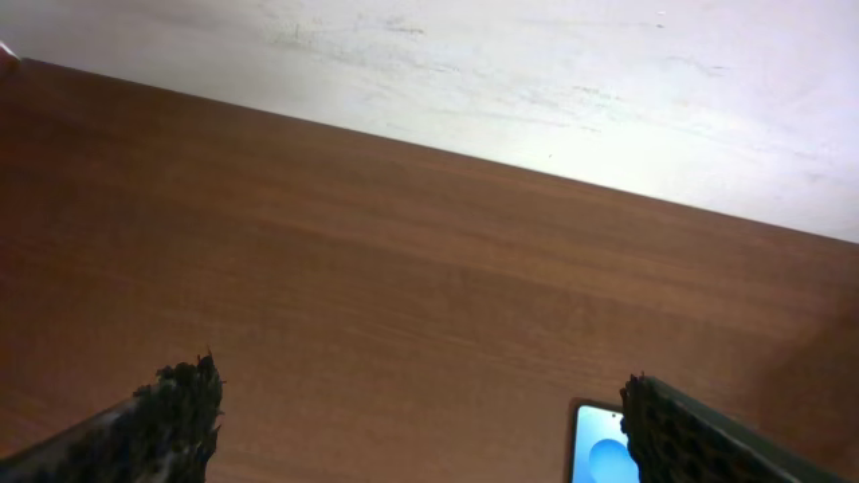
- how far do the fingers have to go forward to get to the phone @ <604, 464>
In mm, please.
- 211 millimetres
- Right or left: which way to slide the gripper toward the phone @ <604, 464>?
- right
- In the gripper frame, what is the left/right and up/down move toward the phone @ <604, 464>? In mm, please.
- right by 169 millimetres; down by 306 millimetres
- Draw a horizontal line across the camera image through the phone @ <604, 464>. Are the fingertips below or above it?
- above
